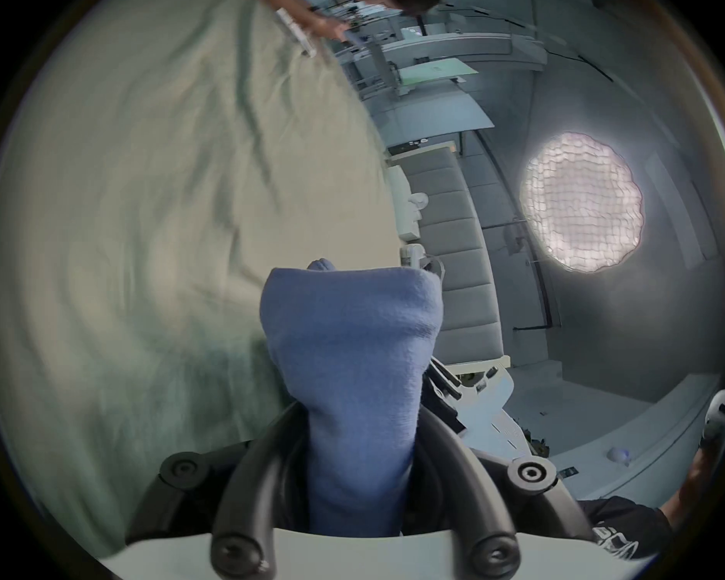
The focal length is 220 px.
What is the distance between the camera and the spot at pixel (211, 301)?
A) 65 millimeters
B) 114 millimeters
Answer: B
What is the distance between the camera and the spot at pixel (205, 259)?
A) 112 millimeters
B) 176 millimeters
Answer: A
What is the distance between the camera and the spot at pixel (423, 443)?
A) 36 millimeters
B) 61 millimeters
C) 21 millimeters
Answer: B
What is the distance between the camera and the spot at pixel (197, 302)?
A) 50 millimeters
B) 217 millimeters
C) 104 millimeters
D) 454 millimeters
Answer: C
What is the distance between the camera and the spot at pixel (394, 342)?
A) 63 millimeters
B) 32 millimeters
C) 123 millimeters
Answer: A
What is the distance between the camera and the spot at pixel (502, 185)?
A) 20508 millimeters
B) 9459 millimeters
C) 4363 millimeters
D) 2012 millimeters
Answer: C
